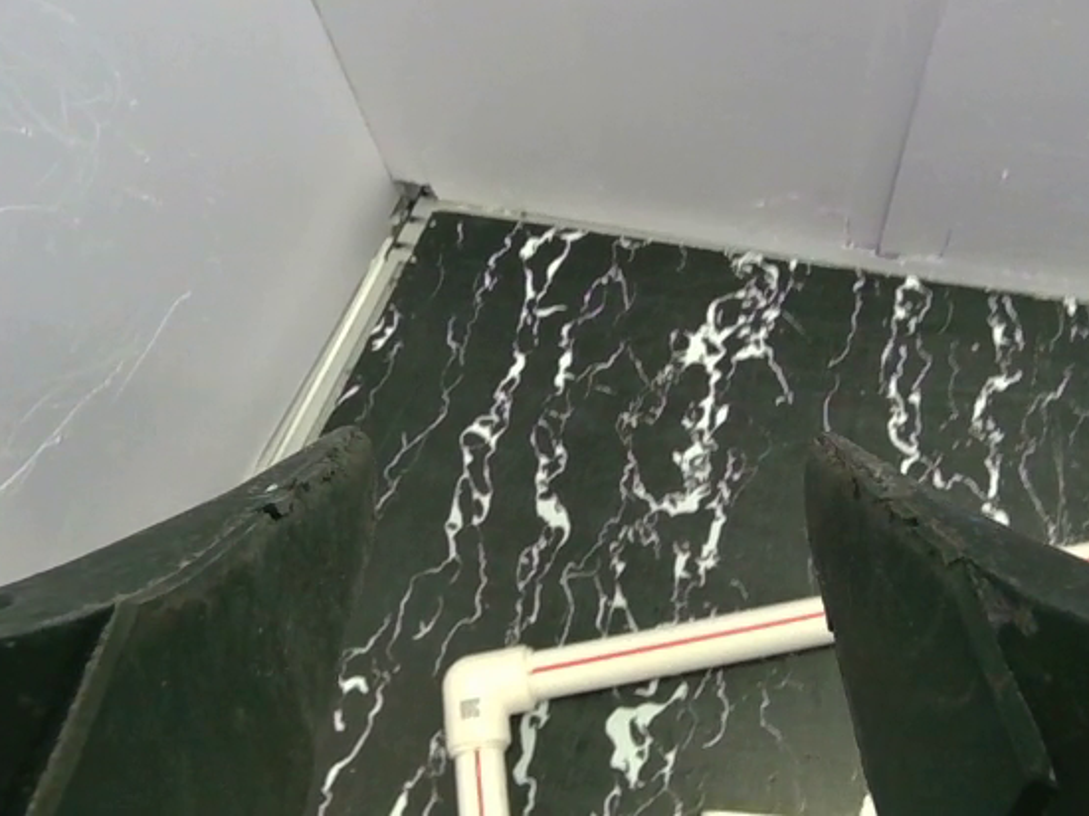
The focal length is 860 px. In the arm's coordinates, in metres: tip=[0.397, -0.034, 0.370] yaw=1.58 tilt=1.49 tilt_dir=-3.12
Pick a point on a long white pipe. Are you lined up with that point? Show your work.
Long white pipe: pixel (501, 682)
Going straight down, the gripper lands at: (662, 782)
Gap right in the image ~ -0.082 m
Gap up in the image ~ 0.045 m
Image right, in the arm's axes = (cos(yaw), sin(yaw)) = (cos(1.58), sin(1.58)) = (-0.009, 1.000)
Image up, in the arm's axes = (-sin(yaw), cos(yaw)) = (-1.000, -0.009)
Move = gap right * image right + gap up * image up = -0.082 * (-0.009, 1.000) + 0.045 * (-1.000, -0.009) = (-0.044, -0.082) m
New position = tip + move = (0.397, -0.034) + (-0.044, -0.082) = (0.353, -0.116) m
Length of the move = sqrt((-0.044)**2 + (-0.082)**2) = 0.093 m
Lined up (within 0.02 m)? 0.093 >= 0.02, so no
